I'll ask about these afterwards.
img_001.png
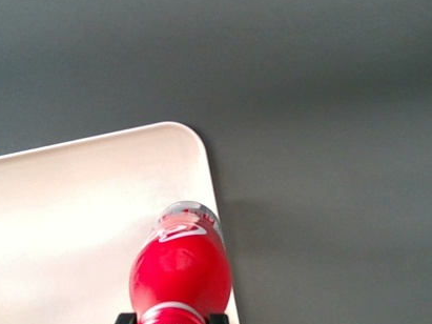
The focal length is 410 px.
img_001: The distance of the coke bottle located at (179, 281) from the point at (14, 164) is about 0.278 m.
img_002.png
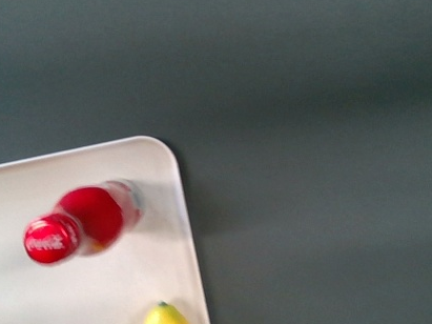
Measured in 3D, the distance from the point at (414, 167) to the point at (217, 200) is 0.195 m.
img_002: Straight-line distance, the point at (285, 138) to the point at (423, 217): 0.157 m.
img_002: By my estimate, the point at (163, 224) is 0.390 m from the camera.
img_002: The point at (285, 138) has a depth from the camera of 0.398 m.
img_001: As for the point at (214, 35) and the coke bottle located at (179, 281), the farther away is the point at (214, 35).
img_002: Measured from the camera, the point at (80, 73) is 0.388 m away.
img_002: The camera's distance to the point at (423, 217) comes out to 0.405 m.
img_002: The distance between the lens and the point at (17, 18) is 0.385 m.
